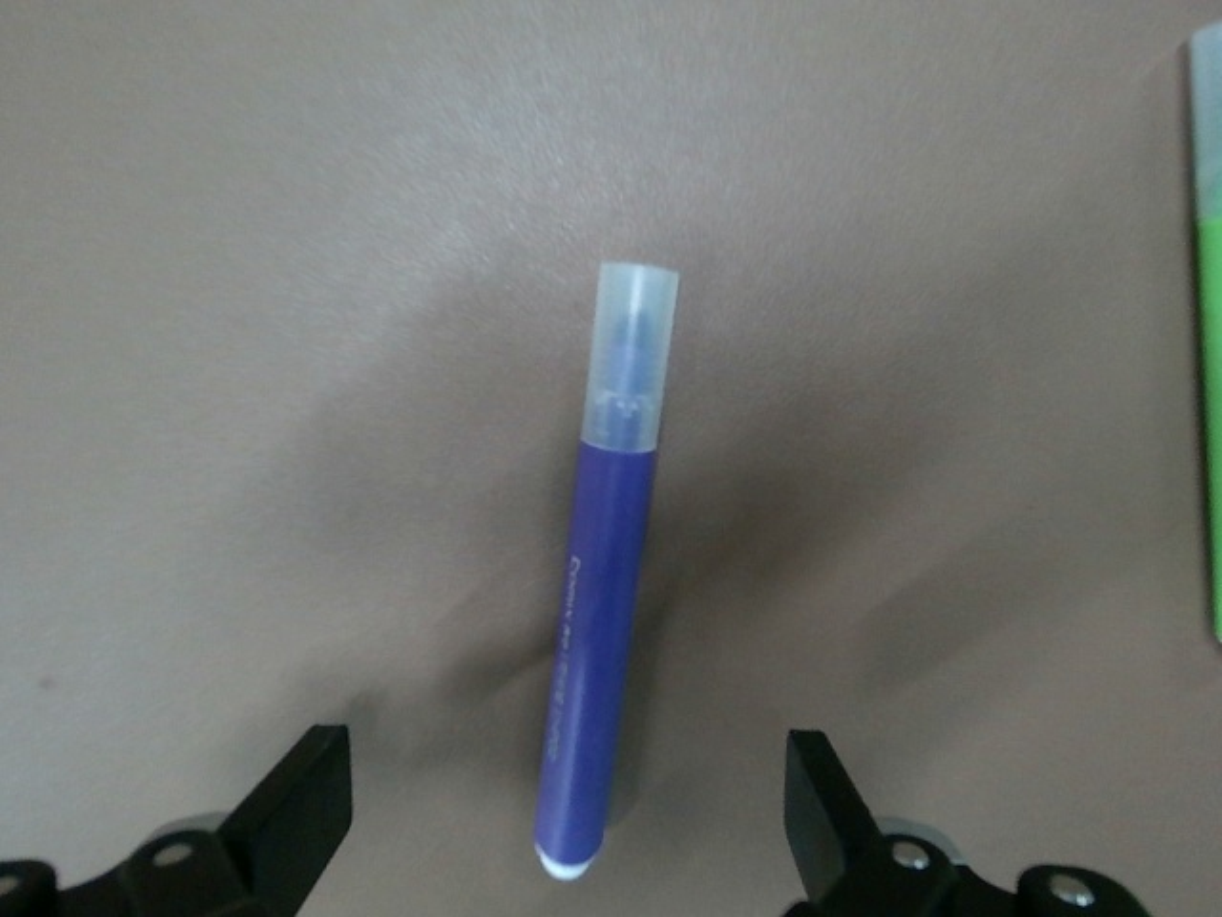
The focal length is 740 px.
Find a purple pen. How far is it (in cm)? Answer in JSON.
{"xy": [634, 316], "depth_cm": 14.0}
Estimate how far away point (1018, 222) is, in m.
0.143
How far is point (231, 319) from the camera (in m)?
0.142
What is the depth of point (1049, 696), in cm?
16.3
